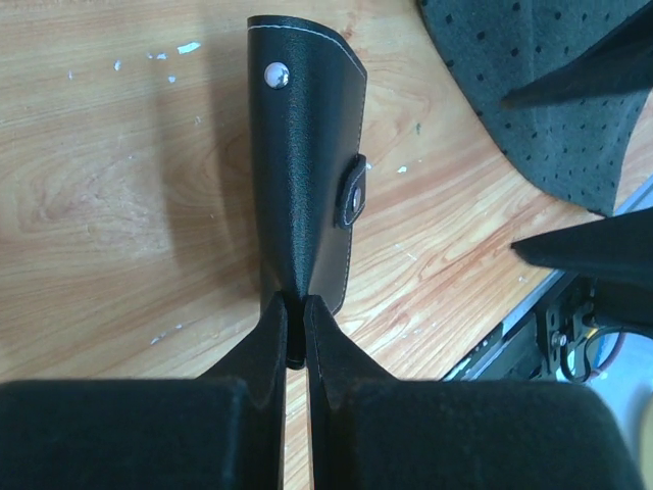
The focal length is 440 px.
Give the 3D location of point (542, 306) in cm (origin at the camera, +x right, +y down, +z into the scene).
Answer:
(17.6, 5.0, 36.7)

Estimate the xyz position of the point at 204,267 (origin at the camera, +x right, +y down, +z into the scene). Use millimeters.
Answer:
(-46, 9, 165)

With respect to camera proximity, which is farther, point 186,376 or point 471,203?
point 471,203

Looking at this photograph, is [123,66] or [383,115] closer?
[123,66]

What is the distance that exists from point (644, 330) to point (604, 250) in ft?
0.905

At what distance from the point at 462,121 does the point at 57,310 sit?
234mm

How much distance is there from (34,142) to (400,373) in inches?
8.26

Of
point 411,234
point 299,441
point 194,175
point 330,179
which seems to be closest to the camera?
point 330,179

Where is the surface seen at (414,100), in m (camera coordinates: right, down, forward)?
(0.047, -0.077, 0.237)

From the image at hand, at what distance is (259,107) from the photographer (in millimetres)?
125

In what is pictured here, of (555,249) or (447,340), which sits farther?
(447,340)

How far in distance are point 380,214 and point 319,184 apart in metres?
0.099

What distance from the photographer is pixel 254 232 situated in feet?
0.585

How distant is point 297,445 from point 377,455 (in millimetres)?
191

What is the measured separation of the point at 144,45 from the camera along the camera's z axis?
14.2 centimetres

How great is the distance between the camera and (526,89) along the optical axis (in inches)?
5.97

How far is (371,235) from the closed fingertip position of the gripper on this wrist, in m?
0.087

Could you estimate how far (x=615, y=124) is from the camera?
36.6 centimetres

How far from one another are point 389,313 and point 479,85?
0.143m

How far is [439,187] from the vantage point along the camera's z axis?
0.260 m

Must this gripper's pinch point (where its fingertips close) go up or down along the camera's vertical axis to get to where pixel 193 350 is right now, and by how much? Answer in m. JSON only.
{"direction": "down", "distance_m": 0.020}

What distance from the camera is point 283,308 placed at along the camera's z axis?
0.416 ft

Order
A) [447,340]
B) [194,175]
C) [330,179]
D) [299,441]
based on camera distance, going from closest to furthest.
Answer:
[330,179] < [194,175] < [299,441] < [447,340]

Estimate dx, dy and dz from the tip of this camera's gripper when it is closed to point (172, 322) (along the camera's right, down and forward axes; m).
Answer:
(-0.048, 0.008, 0.010)

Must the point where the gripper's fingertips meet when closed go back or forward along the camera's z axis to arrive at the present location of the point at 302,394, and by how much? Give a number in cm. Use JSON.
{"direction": "forward", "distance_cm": 5.6}

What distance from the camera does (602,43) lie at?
153 mm

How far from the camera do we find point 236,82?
0.544 feet
